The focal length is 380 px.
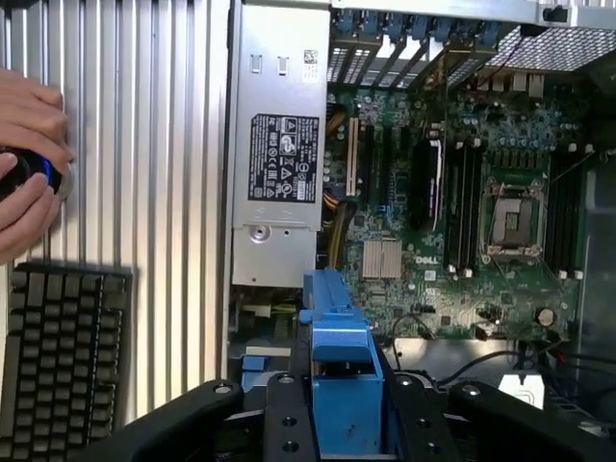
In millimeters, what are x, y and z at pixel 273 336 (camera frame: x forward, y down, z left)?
(340, 91, 30)

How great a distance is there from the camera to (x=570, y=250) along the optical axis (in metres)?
0.449

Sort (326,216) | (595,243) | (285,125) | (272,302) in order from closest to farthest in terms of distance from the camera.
1. (285,125)
2. (272,302)
3. (326,216)
4. (595,243)

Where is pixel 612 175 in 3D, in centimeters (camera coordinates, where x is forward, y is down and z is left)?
(41.9, -6.7, -34.2)

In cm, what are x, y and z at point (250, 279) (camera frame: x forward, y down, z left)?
(28.9, 3.4, 4.3)

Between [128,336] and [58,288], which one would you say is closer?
[58,288]

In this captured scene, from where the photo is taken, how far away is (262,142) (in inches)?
11.11

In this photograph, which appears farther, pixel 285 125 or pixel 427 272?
pixel 427 272

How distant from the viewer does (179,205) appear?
453 millimetres

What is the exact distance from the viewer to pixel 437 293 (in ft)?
1.471

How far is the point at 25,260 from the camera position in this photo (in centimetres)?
43.9

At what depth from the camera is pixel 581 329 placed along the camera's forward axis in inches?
17.80

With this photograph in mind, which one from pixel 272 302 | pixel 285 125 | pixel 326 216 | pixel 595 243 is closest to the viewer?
pixel 285 125

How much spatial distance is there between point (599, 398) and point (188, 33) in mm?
630

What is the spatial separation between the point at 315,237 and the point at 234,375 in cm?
13.2

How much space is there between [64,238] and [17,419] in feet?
0.677

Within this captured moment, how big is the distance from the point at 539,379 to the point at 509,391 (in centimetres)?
3.2

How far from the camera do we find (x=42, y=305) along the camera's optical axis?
41.4cm

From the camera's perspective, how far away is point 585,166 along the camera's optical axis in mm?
446

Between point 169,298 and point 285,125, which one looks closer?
point 285,125

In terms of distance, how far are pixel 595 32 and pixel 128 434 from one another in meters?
0.405

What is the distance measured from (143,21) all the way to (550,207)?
1.723 feet

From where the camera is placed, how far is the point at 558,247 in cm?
44.8
